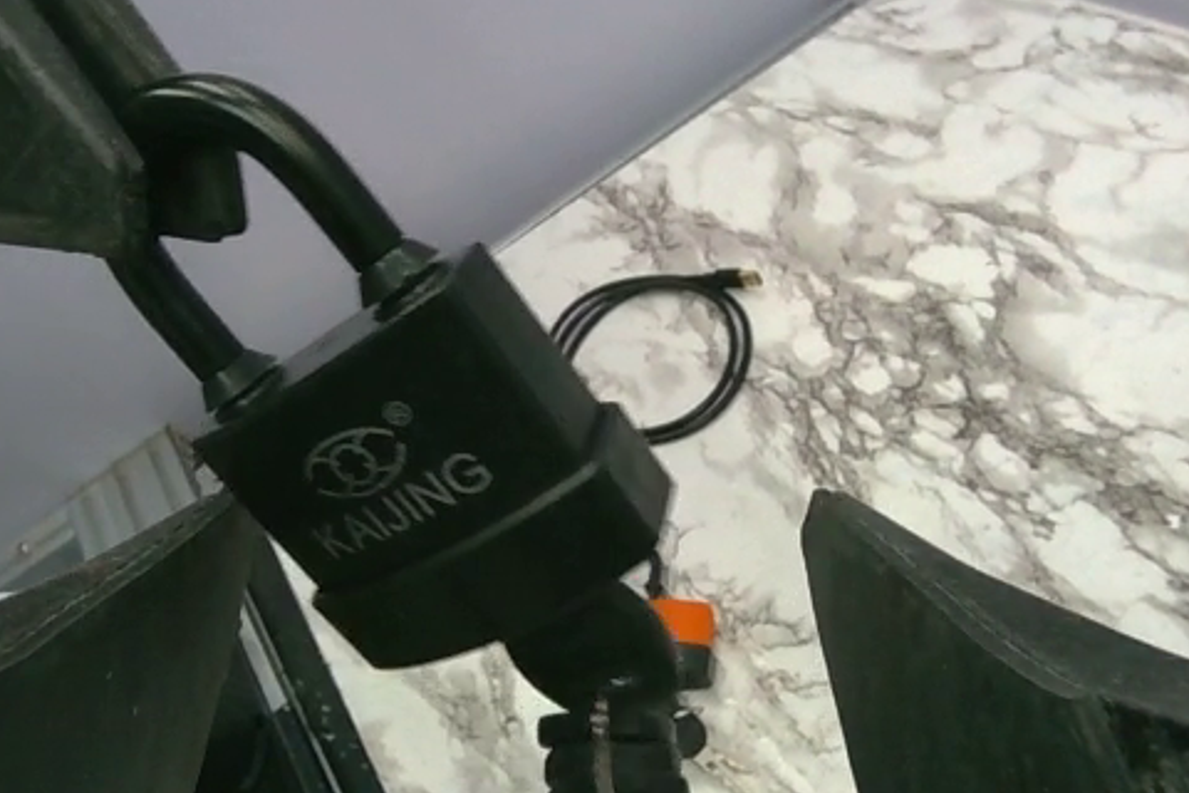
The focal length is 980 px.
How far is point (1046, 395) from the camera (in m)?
0.533
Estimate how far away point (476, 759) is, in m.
0.511
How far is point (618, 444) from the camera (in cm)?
13.3
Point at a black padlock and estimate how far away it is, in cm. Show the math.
Position in the image: (429, 457)
Edges: (218, 473), (484, 250)
Size in pixels = sqrt((484 - 218)^2 + (473 - 250)^2) = 347 px
Actual size ≈ 5.0 cm
Depth = focal length * actual size / size in pixels = 980 * 5.0 / 347 = 14.1 cm
